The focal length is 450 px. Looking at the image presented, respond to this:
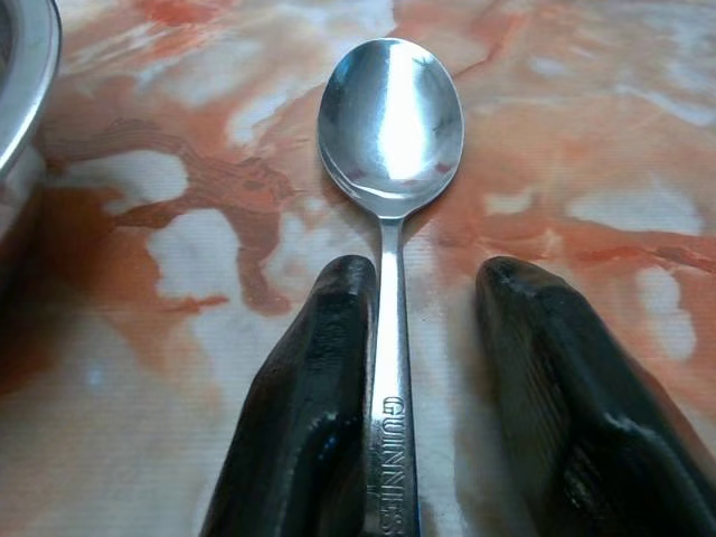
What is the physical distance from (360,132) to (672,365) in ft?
0.331

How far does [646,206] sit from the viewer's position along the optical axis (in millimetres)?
122

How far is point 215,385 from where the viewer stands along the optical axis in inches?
3.55

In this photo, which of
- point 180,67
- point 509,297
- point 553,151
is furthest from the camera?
point 180,67

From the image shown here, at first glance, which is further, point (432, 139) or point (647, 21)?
point (647, 21)

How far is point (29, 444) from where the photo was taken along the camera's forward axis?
0.272 ft

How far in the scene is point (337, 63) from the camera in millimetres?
159

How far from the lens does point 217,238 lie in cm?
11.4

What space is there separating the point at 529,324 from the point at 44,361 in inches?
3.86

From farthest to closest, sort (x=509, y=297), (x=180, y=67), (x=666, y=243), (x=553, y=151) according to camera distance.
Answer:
(x=180, y=67) > (x=553, y=151) > (x=666, y=243) > (x=509, y=297)

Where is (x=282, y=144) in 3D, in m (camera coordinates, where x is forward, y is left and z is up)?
(0.134, 0.022, 0.035)

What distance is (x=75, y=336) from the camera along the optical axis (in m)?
0.098

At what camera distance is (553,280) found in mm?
91

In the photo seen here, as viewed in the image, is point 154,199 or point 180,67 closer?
point 154,199

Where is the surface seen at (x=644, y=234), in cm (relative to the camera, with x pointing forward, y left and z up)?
(11.6, -7.5, 0.7)

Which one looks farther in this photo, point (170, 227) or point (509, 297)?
point (170, 227)

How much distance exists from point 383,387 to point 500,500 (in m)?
0.029

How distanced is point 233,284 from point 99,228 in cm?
4.3

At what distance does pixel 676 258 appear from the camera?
0.111m

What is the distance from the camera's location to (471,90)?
0.489ft

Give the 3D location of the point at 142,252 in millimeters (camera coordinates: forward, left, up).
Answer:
(112, 53, 2)

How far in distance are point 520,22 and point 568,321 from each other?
157 mm

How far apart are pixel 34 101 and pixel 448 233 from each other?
0.089 meters
